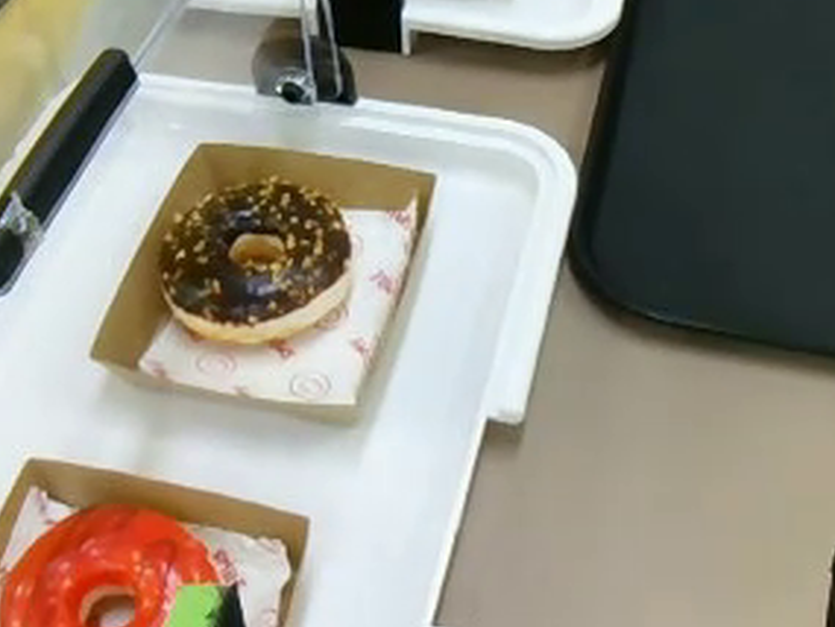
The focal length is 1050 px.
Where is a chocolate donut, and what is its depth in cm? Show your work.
Position in the image: (259, 259)
Edges: (159, 260), (350, 260)
Apparent size = 350 - 159 = 191 px
Real size: about 9.4 cm
Depth = focal length * real size / apparent size = 1050 * 9.4 / 191 = 51.7 cm
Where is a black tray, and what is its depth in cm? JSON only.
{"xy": [813, 168], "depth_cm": 58.0}
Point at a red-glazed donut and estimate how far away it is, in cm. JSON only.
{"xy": [109, 552], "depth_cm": 39.5}
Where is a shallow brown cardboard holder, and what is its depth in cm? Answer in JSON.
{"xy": [77, 484], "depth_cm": 42.8}
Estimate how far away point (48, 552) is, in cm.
39.4
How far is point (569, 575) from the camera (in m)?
0.43
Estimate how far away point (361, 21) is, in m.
0.63
